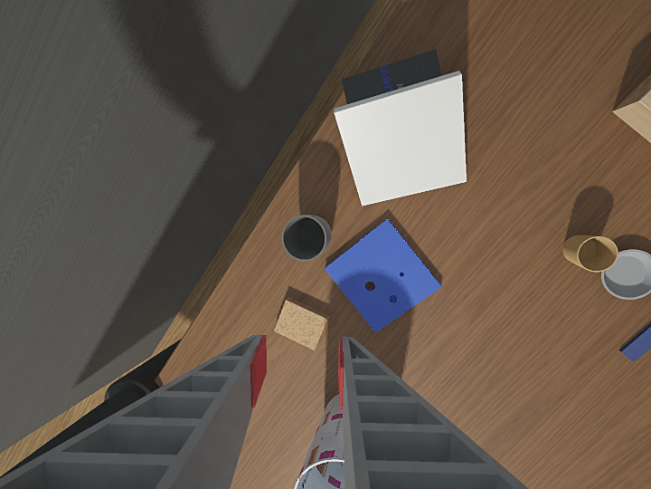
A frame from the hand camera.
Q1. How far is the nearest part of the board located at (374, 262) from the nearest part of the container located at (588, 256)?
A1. Roughly 12.8 cm.

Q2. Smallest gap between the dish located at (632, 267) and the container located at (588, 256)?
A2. Roughly 0.8 cm.

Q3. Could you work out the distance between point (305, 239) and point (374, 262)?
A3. Roughly 8.7 cm.

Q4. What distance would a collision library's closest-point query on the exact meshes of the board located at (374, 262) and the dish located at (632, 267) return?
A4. Roughly 15.6 cm.

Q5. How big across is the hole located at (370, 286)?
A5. Roughly 1.2 cm.

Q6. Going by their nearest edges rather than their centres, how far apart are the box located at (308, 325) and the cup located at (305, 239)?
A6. Roughly 6.8 cm.

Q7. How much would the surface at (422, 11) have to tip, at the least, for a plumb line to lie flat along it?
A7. Roughly 90 degrees.

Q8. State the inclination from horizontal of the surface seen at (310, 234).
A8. Roughly 0 degrees.

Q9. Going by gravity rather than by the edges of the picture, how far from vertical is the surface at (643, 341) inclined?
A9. Roughly 89 degrees.

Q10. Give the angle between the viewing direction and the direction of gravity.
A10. Roughly 14 degrees.

